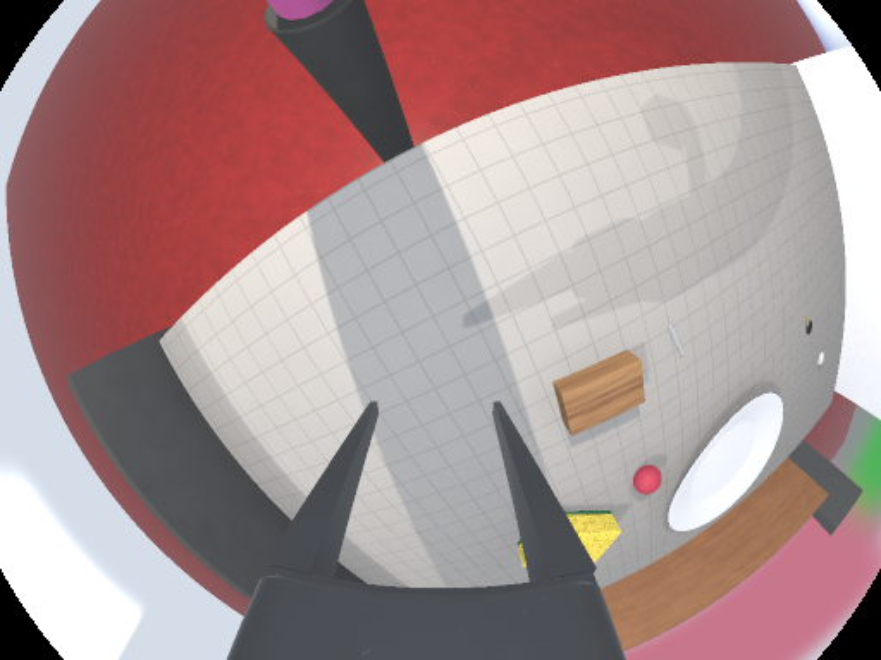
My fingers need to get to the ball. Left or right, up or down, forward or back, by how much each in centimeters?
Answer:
Go 22.9cm to the right, 14.3cm down and 5.3cm forward.
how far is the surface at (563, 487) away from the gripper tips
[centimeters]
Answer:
Close to 22.6cm.
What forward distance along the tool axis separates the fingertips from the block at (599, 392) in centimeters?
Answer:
About 5.8cm, forward only.
